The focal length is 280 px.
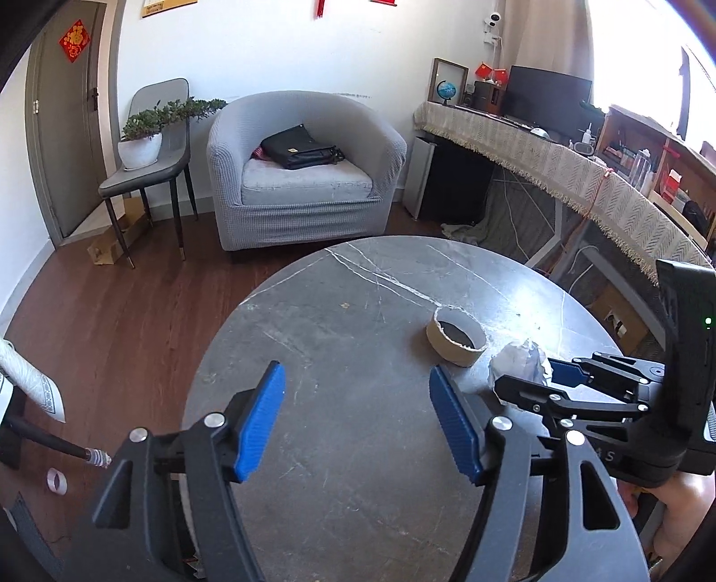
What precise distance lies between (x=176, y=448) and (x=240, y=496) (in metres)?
0.090

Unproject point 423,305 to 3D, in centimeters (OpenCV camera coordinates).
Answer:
(6.4, 0.8, 25.8)

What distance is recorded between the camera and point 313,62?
3.240ft

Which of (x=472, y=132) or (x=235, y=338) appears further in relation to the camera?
(x=472, y=132)

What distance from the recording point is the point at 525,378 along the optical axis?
15.4cm

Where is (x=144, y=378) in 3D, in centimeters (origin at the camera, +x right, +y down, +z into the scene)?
(-64.7, 25.1, 63.0)

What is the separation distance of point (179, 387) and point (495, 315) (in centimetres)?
79.4

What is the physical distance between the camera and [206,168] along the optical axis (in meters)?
1.183

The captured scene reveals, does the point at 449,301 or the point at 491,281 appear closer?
the point at 449,301

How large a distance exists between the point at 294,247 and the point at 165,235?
73.6 centimetres

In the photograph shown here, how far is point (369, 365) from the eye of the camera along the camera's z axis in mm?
202

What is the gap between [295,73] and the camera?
39.58 inches

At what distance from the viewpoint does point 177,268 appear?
1.001 meters

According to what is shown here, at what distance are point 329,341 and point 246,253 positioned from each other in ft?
3.394

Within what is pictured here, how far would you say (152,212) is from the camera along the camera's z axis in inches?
47.70

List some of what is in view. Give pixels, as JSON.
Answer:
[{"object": "ring", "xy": [457, 340]}, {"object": "small tape roll", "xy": [56, 481]}, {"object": "cloth-covered desk", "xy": [581, 170]}]

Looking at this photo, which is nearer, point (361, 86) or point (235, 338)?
point (235, 338)

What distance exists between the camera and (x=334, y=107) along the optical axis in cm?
105.6
